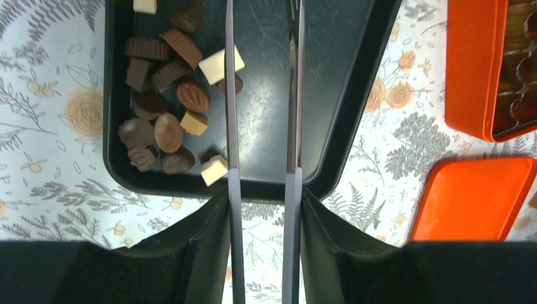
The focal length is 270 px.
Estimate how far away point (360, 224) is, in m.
0.378
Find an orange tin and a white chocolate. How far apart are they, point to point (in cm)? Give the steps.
Orange tin: pixel (491, 69), depth ≈ 26.7 cm
White chocolate: pixel (215, 167), depth ≈ 26.9 cm
Offset in the image plane ≈ 29.0 cm
Depth offset = 26.9 - 26.7 = 0.2 cm
Distance = √(offset in the image plane² + depth offset²) = √(29.0² + 0.2²) = 29.0 cm
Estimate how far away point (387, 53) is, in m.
0.289
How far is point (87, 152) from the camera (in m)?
0.260
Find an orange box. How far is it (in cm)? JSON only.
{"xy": [476, 16], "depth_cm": 26.3}
